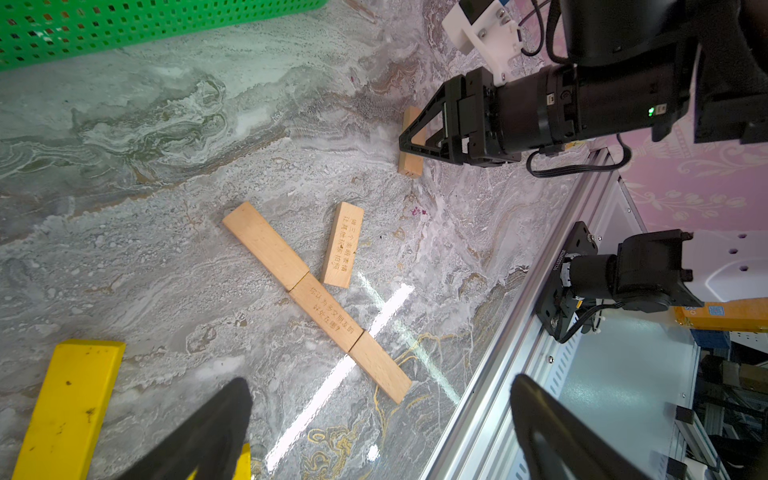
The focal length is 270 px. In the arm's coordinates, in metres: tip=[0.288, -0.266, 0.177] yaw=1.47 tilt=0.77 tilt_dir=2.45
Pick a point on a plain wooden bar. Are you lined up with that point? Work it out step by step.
Plain wooden bar: pixel (246, 224)
Going straight down, the gripper lands at: (292, 322)
Offset right in the image ~ -0.042 m
Offset up in the image ~ 0.077 m
Image right, in the arm's axes = (cos(yaw), sin(yaw)) = (cos(1.47), sin(1.47)) = (0.101, 0.995)
Image up, in the arm's axes = (-sin(yaw), cos(yaw)) = (-0.995, 0.101)
Move = offset right * image right + offset up * image up = -0.042 * (0.101, 0.995) + 0.077 * (-0.995, 0.101) = (-0.081, -0.034) m
Target = tip + move = (0.288, -0.266) + (-0.081, -0.034) = (0.207, -0.300) m
Distance to move = sqrt((-0.081)**2 + (-0.034)**2) = 0.088 m
Lined up (within 0.02 m)? 0.088 >= 0.02, so no
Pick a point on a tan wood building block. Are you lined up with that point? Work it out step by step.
Tan wood building block: pixel (348, 221)
Going straight down, the gripper lands at: (292, 322)
Offset right in the image ~ 0.045 m
Offset up in the image ~ 0.087 m
Image right, in the arm's axes = (cos(yaw), sin(yaw)) = (cos(1.47), sin(1.47)) = (0.101, 0.995)
Image up, in the arm's axes = (-sin(yaw), cos(yaw)) = (-0.995, 0.101)
Move = offset right * image right + offset up * image up = 0.045 * (0.101, 0.995) + 0.087 * (-0.995, 0.101) = (-0.082, 0.054) m
Target = tip + move = (0.288, -0.266) + (-0.082, 0.054) = (0.206, -0.212) m
Distance to move = sqrt((-0.082)**2 + 0.054**2) = 0.098 m
Lined up (within 0.02 m)? 0.098 >= 0.02, so no
